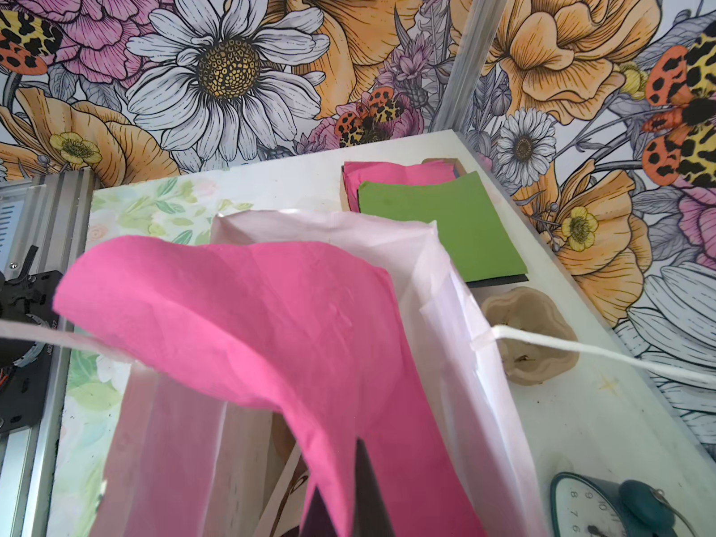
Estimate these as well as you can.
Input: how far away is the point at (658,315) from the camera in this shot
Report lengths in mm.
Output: 408
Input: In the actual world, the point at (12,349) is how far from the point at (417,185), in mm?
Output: 562
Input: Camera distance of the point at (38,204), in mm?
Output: 477
